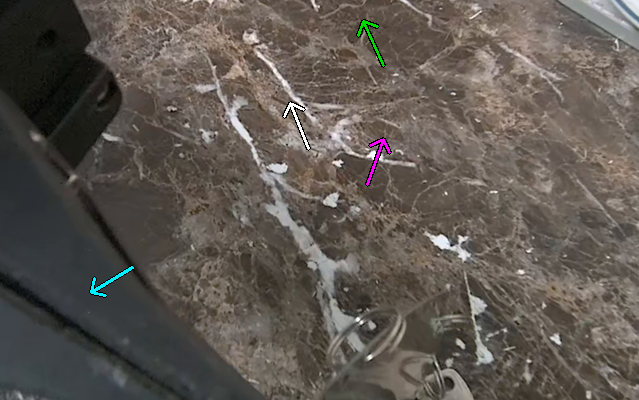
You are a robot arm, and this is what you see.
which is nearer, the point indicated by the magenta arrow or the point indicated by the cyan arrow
The point indicated by the cyan arrow.

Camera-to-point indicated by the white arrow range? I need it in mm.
347 millimetres.

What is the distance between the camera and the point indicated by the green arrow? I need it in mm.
389 millimetres.

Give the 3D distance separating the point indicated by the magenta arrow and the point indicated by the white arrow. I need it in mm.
66 millimetres.

